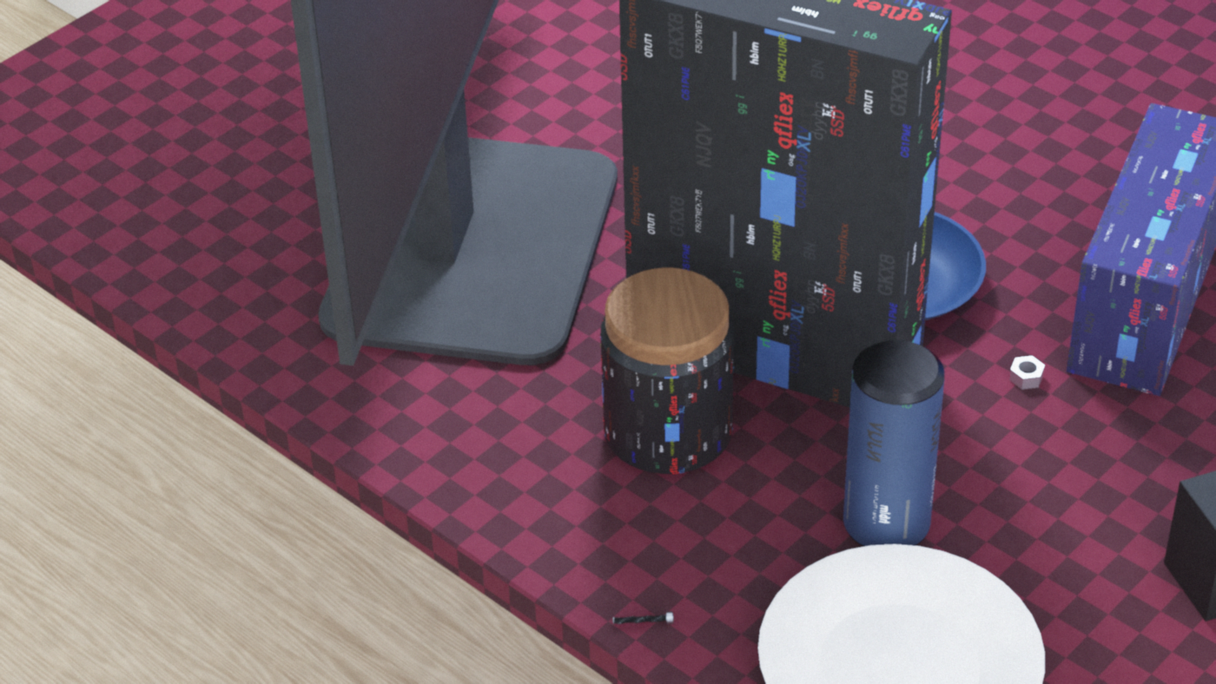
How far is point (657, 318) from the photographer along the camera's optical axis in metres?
1.485

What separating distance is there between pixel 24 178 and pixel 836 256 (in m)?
0.626

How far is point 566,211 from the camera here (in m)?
1.716

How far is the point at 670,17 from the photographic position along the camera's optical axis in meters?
1.436

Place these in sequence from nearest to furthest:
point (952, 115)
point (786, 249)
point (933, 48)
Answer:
point (933, 48)
point (786, 249)
point (952, 115)

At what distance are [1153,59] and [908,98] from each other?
0.511 metres

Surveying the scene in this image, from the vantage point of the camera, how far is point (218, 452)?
2720 millimetres

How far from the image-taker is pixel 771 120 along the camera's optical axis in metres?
1.453

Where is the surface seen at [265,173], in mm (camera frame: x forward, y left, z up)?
(1771, 247, 122)

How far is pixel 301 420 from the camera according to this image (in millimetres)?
1585

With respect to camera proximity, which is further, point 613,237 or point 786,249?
point 613,237

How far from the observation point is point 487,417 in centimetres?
158.3

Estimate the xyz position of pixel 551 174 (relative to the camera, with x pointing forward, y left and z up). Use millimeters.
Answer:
(1747, 40, 119)

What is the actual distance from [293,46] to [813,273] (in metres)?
0.549

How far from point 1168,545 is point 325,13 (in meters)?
0.593

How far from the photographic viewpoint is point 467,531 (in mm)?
1511

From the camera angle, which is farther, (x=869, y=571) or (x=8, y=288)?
(x=8, y=288)
